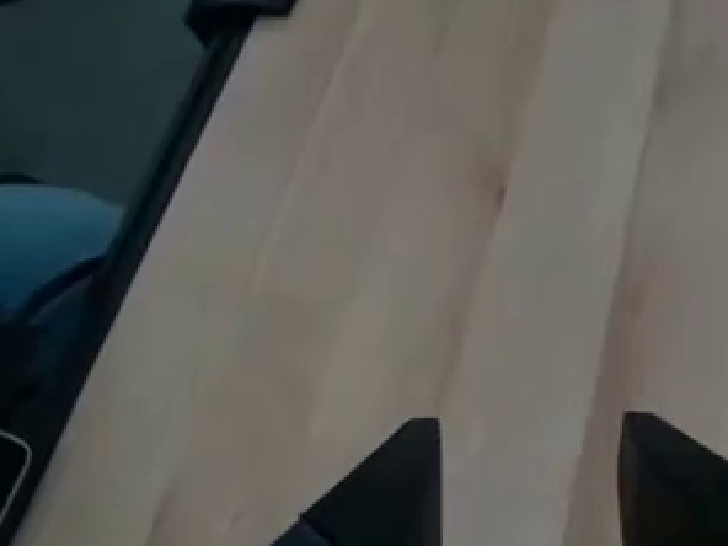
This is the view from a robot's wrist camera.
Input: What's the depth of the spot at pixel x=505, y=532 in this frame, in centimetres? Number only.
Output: 22.8
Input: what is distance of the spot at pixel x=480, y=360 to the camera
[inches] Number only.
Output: 10.2
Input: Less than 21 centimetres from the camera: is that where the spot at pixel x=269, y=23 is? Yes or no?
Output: No.
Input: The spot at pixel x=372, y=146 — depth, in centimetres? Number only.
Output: 32.8
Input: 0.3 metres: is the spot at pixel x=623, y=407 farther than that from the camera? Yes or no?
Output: No.
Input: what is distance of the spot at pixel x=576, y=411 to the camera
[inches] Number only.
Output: 9.4
